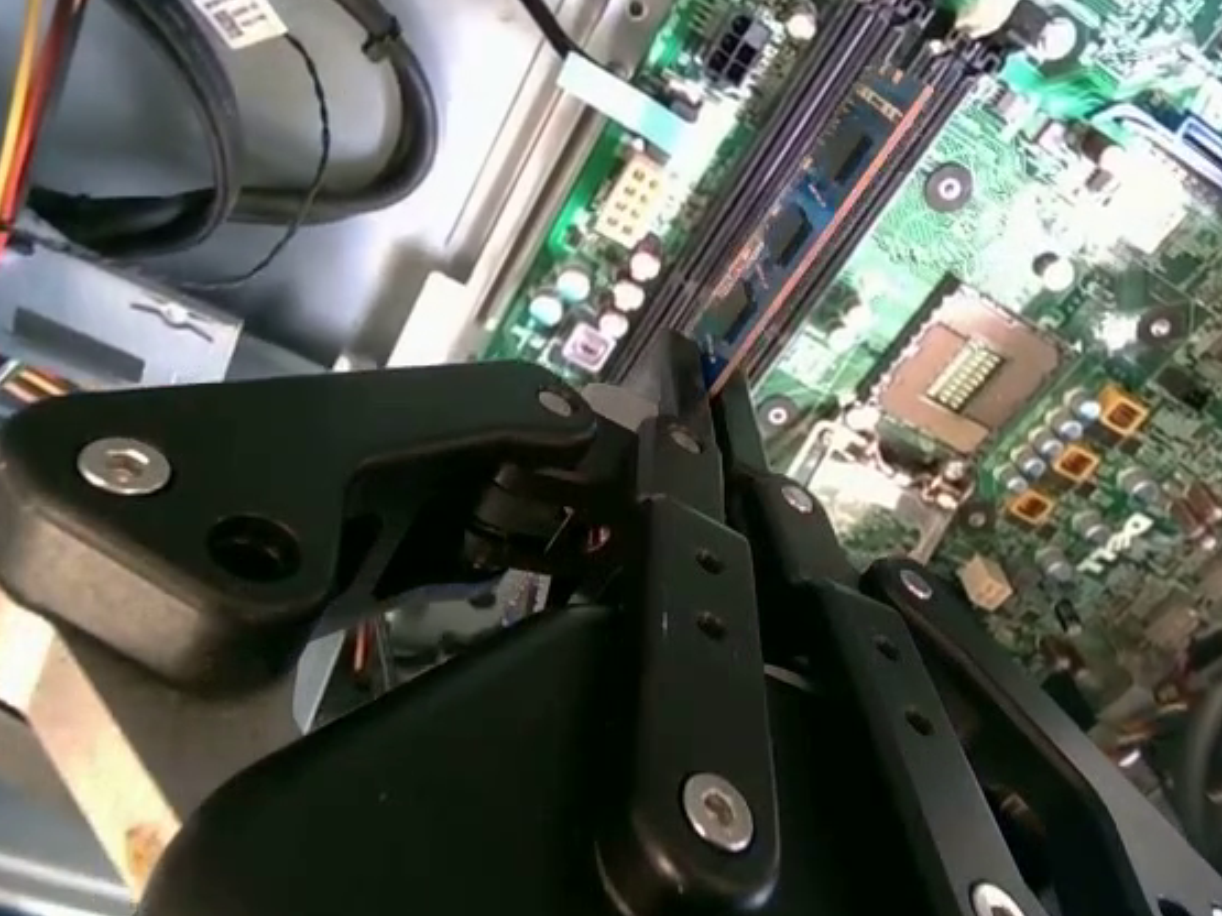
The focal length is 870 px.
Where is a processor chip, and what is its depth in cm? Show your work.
Position in the image: (969, 364)
Edge pixels: (926, 432), (1005, 313)
Apparent span = √((1005 − 926)² + (432 − 313)²) = 143 px
Actual span ≈ 3.9 cm
Depth = focal length × actual span / apparent span = 870 × 3.9 / 143 = 23.7 cm
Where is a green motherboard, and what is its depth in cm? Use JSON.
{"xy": [1066, 379], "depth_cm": 24.3}
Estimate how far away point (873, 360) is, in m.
0.238
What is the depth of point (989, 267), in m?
0.225
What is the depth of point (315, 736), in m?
0.063
